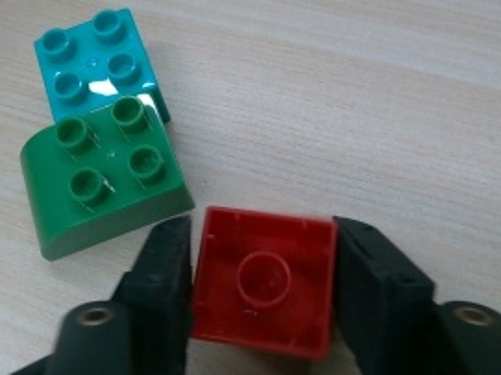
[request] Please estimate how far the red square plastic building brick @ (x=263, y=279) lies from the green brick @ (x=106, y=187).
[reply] 5 cm
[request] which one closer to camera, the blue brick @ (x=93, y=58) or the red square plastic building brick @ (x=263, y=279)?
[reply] the red square plastic building brick
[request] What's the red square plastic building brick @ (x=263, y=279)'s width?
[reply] 3 cm
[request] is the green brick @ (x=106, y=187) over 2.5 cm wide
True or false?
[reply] true
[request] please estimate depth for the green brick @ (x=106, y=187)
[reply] 10 cm
